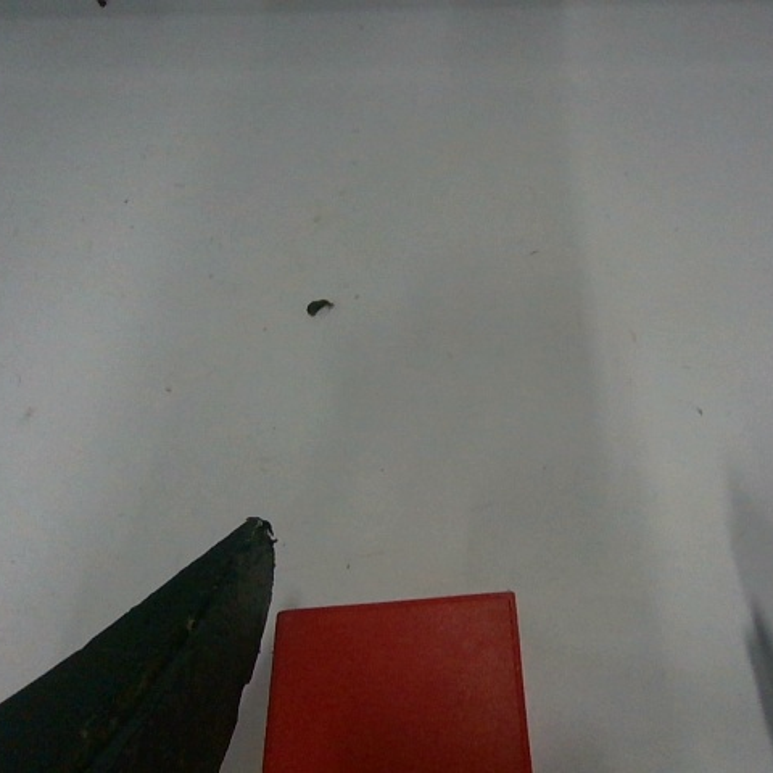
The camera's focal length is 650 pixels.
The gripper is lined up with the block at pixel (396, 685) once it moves 0.02 metres to the left and 0.01 metres down.
